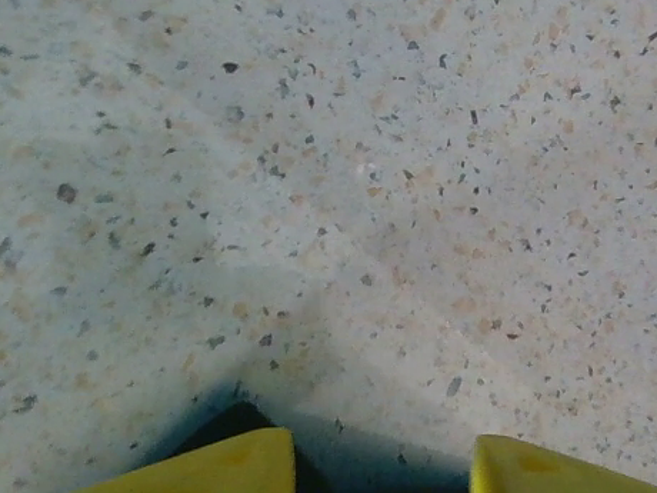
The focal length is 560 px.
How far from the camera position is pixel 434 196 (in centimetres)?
13.3

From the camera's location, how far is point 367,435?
134 mm

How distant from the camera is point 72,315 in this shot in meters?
0.111

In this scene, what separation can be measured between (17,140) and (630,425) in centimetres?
17.6

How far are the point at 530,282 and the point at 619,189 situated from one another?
39 mm

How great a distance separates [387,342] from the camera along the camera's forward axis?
0.133m

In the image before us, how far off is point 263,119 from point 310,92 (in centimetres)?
1.2

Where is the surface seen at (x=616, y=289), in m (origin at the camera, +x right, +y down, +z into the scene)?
(0.084, 0.012, 0.155)

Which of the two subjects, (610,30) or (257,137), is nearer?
(257,137)

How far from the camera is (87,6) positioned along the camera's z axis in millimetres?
106

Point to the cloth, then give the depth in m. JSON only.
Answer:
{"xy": [239, 419], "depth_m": 0.123}

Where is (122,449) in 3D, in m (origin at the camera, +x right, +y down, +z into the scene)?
(-0.042, 0.042, 0.116)

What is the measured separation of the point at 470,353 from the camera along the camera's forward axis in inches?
5.54

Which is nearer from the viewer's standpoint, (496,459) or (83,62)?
(496,459)

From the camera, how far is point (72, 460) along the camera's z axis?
0.113m

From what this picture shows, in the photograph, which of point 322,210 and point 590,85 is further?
point 590,85

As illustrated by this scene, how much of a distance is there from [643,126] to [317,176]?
0.099 metres

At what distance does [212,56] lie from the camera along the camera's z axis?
0.114 metres
